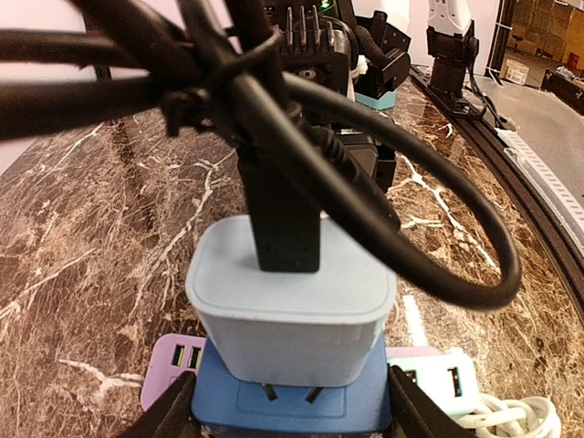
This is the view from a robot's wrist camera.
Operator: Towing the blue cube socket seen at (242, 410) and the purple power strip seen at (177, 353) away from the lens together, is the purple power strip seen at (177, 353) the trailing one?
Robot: no
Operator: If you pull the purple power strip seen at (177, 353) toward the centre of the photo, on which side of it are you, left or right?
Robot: right
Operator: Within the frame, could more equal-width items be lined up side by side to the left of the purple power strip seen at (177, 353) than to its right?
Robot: no
